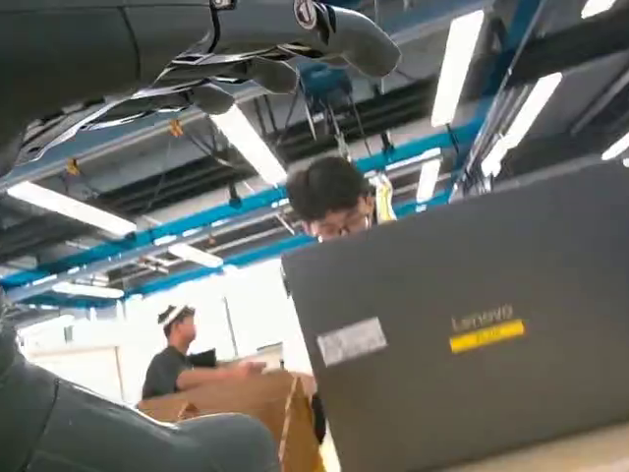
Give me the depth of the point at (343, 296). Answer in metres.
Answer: 0.427 metres
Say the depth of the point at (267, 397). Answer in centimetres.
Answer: 33.7 centimetres
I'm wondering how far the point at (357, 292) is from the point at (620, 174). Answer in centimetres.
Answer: 27.8 centimetres
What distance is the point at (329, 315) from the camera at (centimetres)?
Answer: 42.8 centimetres
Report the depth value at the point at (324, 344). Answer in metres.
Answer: 0.427 metres
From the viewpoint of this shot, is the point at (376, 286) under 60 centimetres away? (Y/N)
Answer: Y
